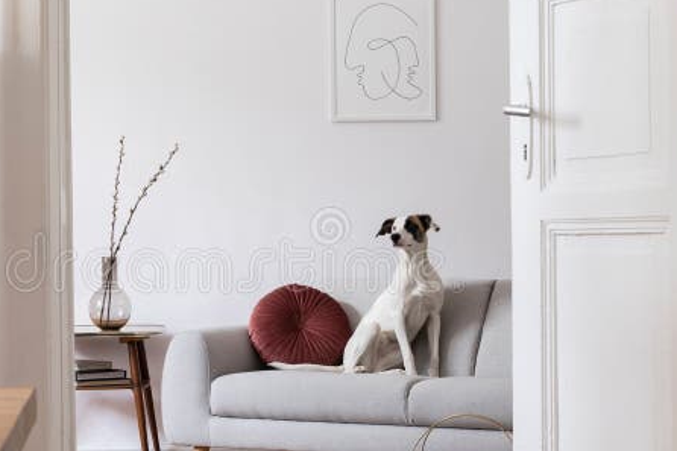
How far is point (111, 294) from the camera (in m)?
5.336
